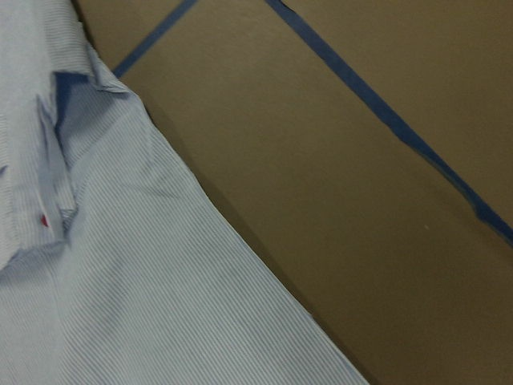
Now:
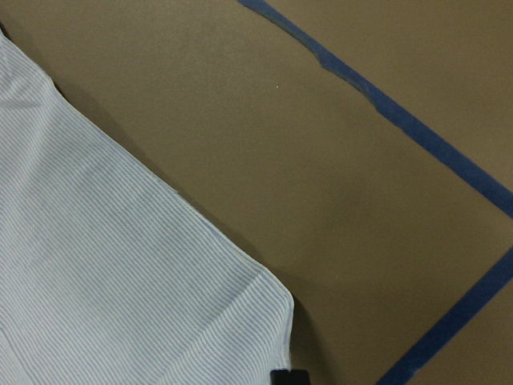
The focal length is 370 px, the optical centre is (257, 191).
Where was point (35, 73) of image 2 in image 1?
[177, 165]
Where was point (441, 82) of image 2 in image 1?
out of view
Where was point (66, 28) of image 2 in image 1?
[212, 126]
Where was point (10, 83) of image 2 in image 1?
[151, 169]
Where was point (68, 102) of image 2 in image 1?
[209, 200]
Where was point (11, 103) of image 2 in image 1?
[150, 190]
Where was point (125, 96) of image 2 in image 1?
[269, 207]
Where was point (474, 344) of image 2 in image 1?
out of view
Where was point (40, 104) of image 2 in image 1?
[179, 197]
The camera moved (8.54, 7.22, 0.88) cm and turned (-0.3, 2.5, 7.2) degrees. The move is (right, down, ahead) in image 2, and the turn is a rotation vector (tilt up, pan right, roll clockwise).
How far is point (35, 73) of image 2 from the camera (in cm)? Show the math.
Same point in image 1: (177, 165)
Lens distortion: small
Corrected for the turn = (177, 165) rotated by (0.3, -2.5, -7.2) degrees = (157, 174)
Disparity in x = 157 - 35 = 122 px
Pixels from centre = 157 - 257 = -100 px
Depth = (focal length × move right - pixels from centre × move ahead) / disparity = (370 × 8.54 - (-100) × 0.88) / 122 = (3159.8 - (-88)) / 122 = 3247.8 / 122 = 26.6 cm
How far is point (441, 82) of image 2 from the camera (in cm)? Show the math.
Same point in image 1: out of view, so can't triangulate
Depth ≈ 19.6 cm
